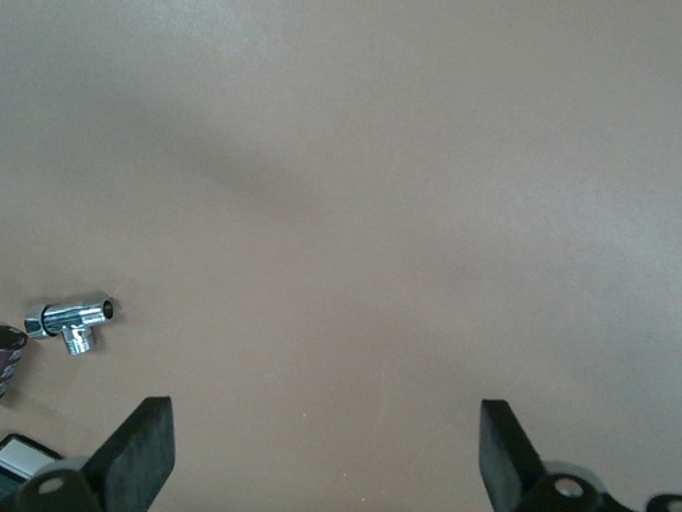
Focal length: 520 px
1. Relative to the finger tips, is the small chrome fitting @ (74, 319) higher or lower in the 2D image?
higher
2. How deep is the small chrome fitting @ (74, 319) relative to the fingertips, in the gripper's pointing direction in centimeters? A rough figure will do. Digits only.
21
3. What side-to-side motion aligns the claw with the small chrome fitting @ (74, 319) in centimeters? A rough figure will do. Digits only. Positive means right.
-20
